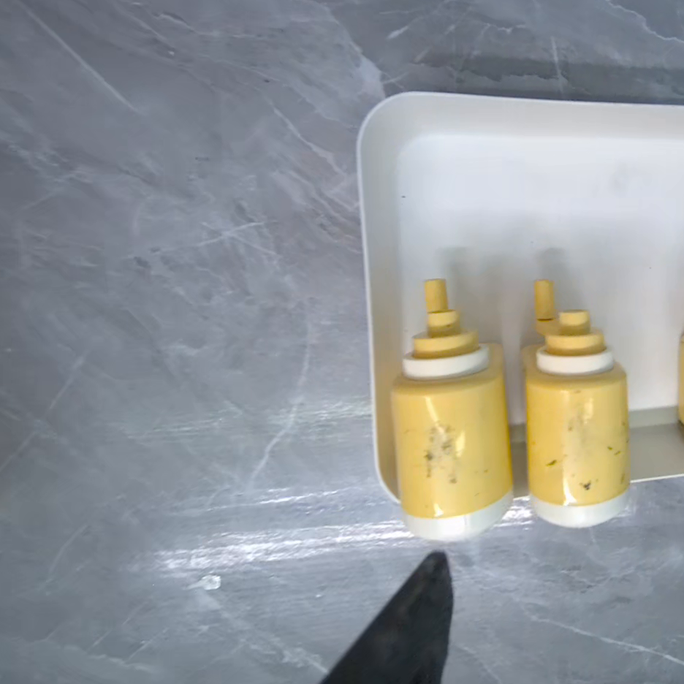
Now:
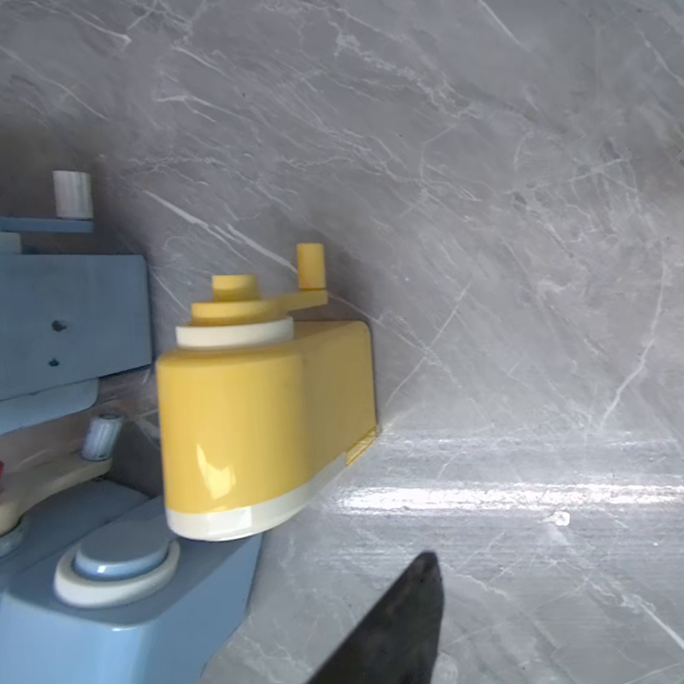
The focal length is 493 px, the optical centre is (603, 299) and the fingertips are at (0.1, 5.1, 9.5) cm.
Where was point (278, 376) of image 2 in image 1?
out of view
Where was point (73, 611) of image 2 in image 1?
out of view
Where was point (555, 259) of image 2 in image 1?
[187, 323]
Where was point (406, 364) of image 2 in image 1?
[12, 439]
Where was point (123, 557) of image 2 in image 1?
out of view
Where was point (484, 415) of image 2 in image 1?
[113, 485]
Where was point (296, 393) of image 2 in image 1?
out of view
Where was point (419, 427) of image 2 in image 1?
[32, 505]
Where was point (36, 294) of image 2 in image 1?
out of view
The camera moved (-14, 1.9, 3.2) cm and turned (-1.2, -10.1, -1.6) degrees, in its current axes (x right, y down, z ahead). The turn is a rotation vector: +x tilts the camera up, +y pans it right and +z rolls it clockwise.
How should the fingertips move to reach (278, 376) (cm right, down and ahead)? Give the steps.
Match in image 1: out of view, so can't triangulate
Depth by eye ≈ 17.7 cm
Right of the camera ≈ -11.7 cm
Down from the camera ≈ 2.6 cm
Offset = (right, down, depth) - fingertips = (-11.7, 2.6, 17.7) - (0.1, 5.1, 9.5) = (-11.8, -2.5, 8.2) cm
Between the fingers? no
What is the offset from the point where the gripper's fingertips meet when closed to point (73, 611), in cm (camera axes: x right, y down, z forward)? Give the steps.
Match in image 1: out of view, so can't triangulate
Depth by eye ≈ 17.8 cm
Right of the camera ≈ -19.2 cm
Down from the camera ≈ 10.6 cm
Offset = (right, down, depth) - fingertips = (-19.2, 10.6, 17.8) - (0.1, 5.1, 9.5) = (-19.3, 5.5, 8.3) cm
Between the fingers? no
